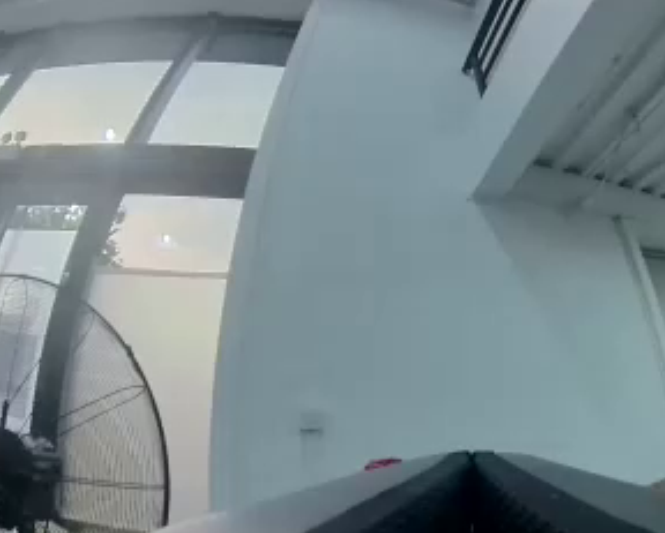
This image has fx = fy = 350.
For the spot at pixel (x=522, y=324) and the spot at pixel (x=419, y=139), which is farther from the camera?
the spot at pixel (x=419, y=139)
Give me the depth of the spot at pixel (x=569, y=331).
about 1.55 m
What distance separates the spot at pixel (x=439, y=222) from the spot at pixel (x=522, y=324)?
about 0.71 m
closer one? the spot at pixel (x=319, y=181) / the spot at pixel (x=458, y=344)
the spot at pixel (x=458, y=344)
